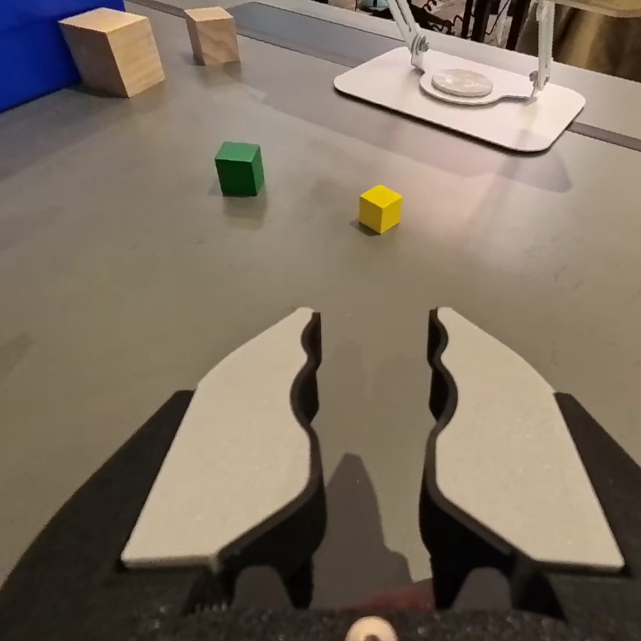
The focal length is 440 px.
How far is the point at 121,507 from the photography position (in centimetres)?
7.1

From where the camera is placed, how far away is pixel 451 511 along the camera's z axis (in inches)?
2.55

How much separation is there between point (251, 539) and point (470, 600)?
3.2cm

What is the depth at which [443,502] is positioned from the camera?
66 mm

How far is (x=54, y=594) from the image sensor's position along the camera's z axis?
0.198ft

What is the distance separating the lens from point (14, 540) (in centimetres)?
17.1

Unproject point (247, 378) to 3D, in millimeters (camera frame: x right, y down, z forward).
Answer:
(-15, 13, 99)

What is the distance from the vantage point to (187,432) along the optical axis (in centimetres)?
8.5

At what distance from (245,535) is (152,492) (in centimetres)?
1.9

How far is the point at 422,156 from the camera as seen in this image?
0.363m

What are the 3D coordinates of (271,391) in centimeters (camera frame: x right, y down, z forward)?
(-1.0, 1.6, 9.4)

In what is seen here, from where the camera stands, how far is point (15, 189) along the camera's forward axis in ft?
1.096

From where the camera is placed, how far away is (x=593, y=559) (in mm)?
55

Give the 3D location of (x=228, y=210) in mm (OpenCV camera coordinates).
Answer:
(-59, -73, 314)
